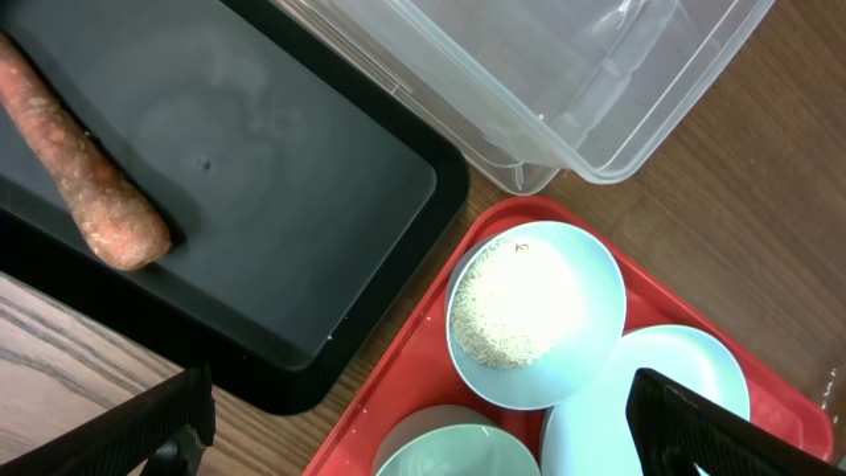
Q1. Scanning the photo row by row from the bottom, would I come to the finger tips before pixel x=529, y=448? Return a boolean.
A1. false

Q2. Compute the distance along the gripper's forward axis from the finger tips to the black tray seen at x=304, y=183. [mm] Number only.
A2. 183

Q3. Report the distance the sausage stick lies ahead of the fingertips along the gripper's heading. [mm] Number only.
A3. 128

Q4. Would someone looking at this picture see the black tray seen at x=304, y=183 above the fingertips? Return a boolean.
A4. true

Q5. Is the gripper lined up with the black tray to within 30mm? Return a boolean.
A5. false

